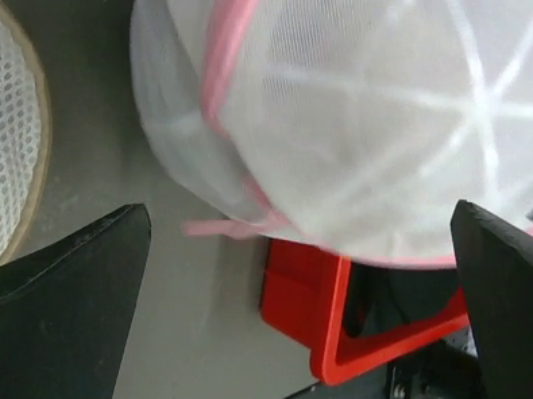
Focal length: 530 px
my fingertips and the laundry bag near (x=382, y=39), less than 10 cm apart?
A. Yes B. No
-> A. Yes
